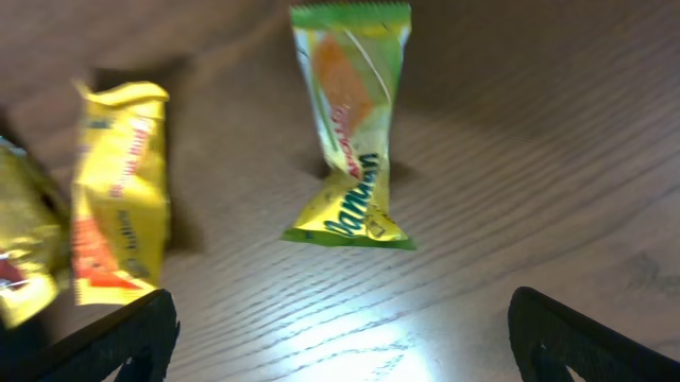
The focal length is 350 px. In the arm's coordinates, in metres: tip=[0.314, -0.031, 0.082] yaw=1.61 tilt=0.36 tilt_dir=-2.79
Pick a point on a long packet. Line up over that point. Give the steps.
Long packet: pixel (351, 35)
Spot straight below the gripper: (358, 238)
Error right in the picture: about -0.002 m
Error up in the picture: about 0.098 m
Picture right, in the arm's axes = (cos(yaw), sin(yaw)) = (cos(1.61), sin(1.61)) = (-0.039, 0.999)
Picture up, in the arm's axes = (-sin(yaw), cos(yaw)) = (-0.999, -0.039)
Move = error right * picture right + error up * picture up = -0.002 * (-0.039, 0.999) + 0.098 * (-0.999, -0.039) = (-0.098, -0.006) m
Goal = tip + move = (0.314, -0.031) + (-0.098, -0.006) = (0.216, -0.037) m
Distance to move = sqrt((-0.098)^2 + (-0.006)^2) = 0.098 m
Lined up already (within 0.02 m)? 0.098 >= 0.02, so no
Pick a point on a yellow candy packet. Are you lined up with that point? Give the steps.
Yellow candy packet: pixel (121, 212)
Spot straight below the gripper: (358, 238)
Error right in the picture: about -0.116 m
Error up in the picture: about 0.016 m
Picture right, in the arm's axes = (cos(yaw), sin(yaw)) = (cos(1.61), sin(1.61)) = (-0.039, 0.999)
Picture up, in the arm's axes = (-sin(yaw), cos(yaw)) = (-0.999, -0.039)
Move = error right * picture right + error up * picture up = -0.116 * (-0.039, 0.999) + 0.016 * (-0.999, -0.039) = (-0.011, -0.117) m
Goal = tip + move = (0.314, -0.031) + (-0.011, -0.117) = (0.303, -0.148) m
Distance to move = sqrt((-0.011)^2 + (-0.117)^2) = 0.118 m
Lined up (within 0.02 m)? 0.118 >= 0.02, so no
